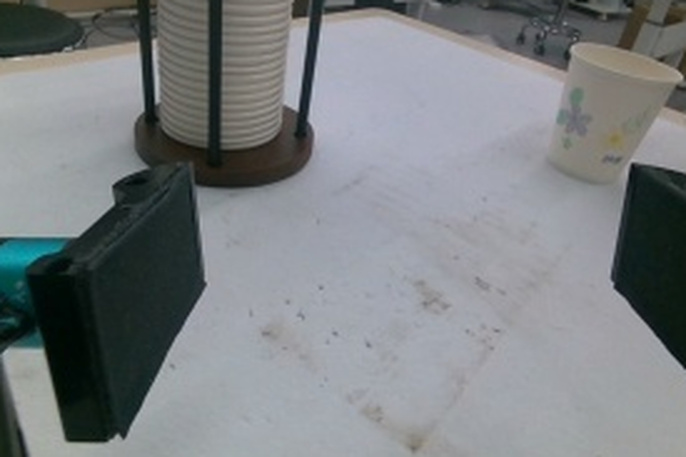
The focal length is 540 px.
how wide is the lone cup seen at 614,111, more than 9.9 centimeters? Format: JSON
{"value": false}
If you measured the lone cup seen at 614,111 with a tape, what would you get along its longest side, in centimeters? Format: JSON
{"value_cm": 9.8}
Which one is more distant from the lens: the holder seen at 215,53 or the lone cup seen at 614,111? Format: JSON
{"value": "lone cup"}
